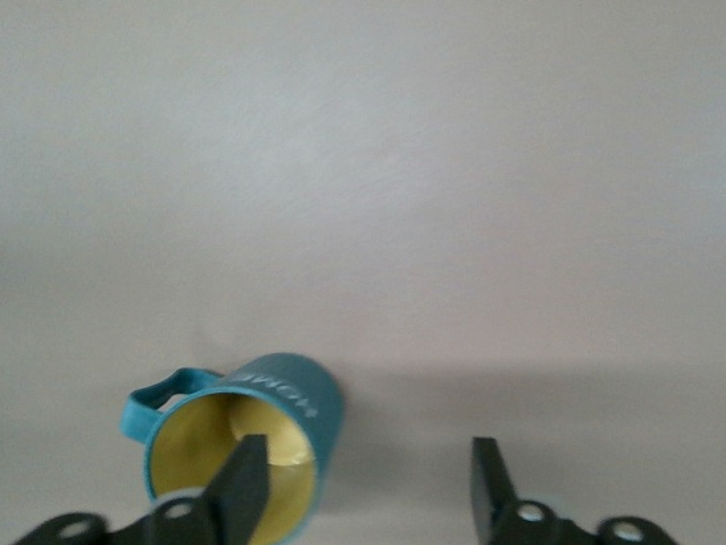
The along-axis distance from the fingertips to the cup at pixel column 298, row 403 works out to 93 mm.
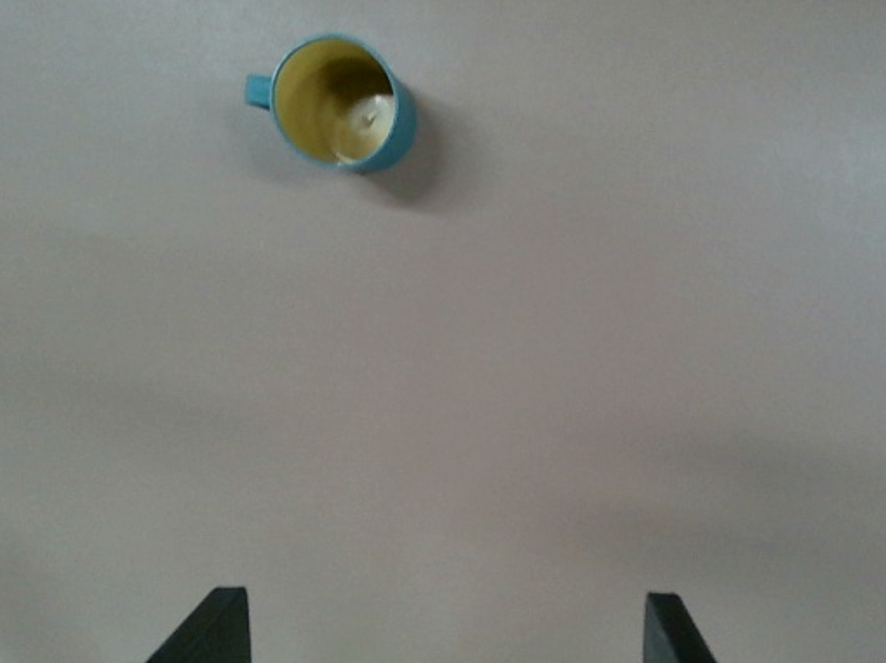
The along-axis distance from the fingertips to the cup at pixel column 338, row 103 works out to 375 mm.
